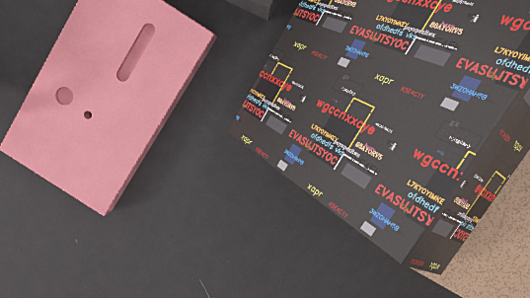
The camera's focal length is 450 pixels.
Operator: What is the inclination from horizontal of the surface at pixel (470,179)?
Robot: approx. 41 degrees
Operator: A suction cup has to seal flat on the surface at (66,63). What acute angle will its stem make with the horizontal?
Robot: approx. 90 degrees
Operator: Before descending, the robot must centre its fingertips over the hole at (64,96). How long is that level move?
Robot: approx. 4.8 inches
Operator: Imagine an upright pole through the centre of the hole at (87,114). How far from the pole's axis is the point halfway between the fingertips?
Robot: approx. 4.2 inches
